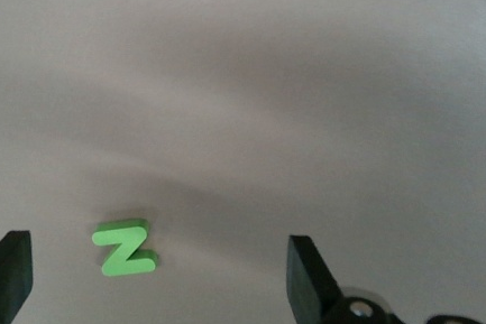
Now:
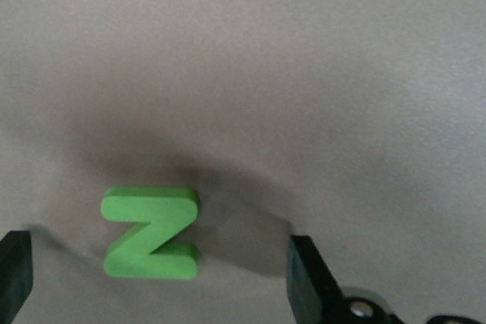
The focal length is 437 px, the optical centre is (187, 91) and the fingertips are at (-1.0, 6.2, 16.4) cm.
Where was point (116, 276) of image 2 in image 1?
[111, 275]
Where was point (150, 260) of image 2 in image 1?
[128, 263]
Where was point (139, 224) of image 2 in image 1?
[116, 245]
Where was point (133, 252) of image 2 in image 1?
[117, 260]
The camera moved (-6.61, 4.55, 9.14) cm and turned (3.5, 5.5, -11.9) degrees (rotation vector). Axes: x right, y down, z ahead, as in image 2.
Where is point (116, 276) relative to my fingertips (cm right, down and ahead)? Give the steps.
Same point in image 1: (111, 275)
Lens distortion: small
With the camera's turn undone = (111, 275) rotated by (-3.5, -5.5, 11.9) degrees = (23, 287)
Shift in x = 23 - 116 = -93 px
Pixels from centre = 23 - 187 = -164 px
Depth = (focal length * move right - pixels from centre * move ahead) / shift = (437 * (-6.61) - (-164) * 9.14) / (-93) = (-2888.57 - (-1498.96)) / (-93) = -1389.61 / (-93) = 14.9 cm
Right of the camera = (x - centre x) * depth / focal length = (116 - 187) * 14.9 / 437 = -2.4 cm
Down from the camera = (y - centre y) * depth / focal length = (276 - 91) * 14.9 / 437 = 6.3 cm
Offset = (right, down, depth) - fingertips = (-2.4, 6.3, 14.9) - (-1.0, 6.2, 16.4) = (-1.4, 0.1, -1.5) cm
Is that point where the fingertips would close? yes
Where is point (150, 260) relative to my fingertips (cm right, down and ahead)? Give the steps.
Same point in image 1: (128, 263)
Lens distortion: small
With the camera's turn undone = (128, 263) rotated by (-3.5, -5.5, 11.9) degrees = (44, 277)
Shift in x = 44 - 150 = -106 px
Pixels from centre = 44 - 187 = -143 px
Depth = (focal length * move right - pixels from centre * move ahead) / shift = (437 * (-6.61) - (-143) * 9.14) / (-106) = (-2888.57 - (-1307.02)) / (-106) = -1581.55 / (-106) = 14.9 cm
Right of the camera = (x - centre x) * depth / focal length = (150 - 187) * 14.9 / 437 = -1.3 cm
Down from the camera = (y - centre y) * depth / focal length = (260 - 91) * 14.9 / 437 = 5.8 cm
Offset = (right, down, depth) - fingertips = (-1.3, 5.8, 14.9) - (-1.0, 6.2, 16.4) = (-0.3, -0.4, -1.5) cm
Is that point where the fingertips would close? yes
